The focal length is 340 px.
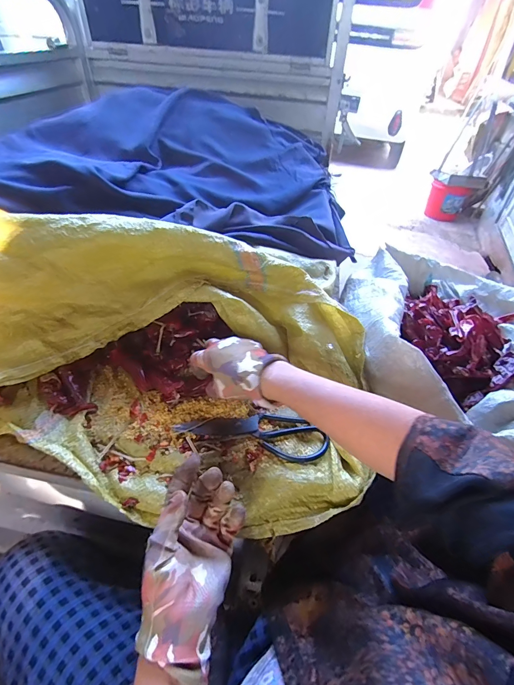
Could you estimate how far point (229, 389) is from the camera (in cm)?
41.3

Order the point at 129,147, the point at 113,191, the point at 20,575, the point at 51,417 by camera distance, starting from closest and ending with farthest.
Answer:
the point at 20,575
the point at 51,417
the point at 113,191
the point at 129,147

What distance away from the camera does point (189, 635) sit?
0.277 metres

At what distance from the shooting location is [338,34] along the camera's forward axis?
40.83 inches

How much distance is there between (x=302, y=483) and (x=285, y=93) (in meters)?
1.285

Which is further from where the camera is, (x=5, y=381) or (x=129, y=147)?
(x=129, y=147)

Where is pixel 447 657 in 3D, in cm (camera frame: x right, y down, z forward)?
(12.0, 19.8, 21.6)

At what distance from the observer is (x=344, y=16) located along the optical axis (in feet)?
3.294

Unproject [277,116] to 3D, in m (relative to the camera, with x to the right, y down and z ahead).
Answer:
(0.075, -0.823, 1.253)

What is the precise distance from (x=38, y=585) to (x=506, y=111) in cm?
286.6

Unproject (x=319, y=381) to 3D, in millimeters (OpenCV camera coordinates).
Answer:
(69, 43, 381)

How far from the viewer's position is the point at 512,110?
1.991 metres

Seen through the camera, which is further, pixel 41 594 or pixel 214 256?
pixel 214 256

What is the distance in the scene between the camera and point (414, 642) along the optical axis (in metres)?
0.237

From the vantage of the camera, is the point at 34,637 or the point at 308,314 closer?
the point at 34,637

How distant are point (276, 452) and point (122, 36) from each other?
1488 mm

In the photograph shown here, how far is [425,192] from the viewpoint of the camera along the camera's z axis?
235.1 centimetres

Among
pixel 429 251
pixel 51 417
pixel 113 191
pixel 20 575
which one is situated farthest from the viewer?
pixel 429 251

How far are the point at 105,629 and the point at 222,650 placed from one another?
4.79 inches

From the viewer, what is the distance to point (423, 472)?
1.006 feet

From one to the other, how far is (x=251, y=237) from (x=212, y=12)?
952 millimetres

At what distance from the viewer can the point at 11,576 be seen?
372 millimetres

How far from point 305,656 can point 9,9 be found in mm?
2254
